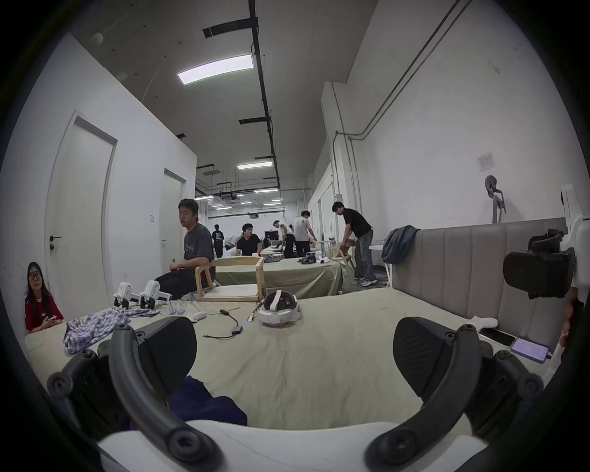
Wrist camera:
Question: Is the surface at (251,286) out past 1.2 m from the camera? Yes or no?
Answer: yes

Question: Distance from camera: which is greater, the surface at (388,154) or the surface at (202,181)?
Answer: surface at (202,181)

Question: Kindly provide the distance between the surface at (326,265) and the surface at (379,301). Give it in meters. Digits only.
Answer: 1.35

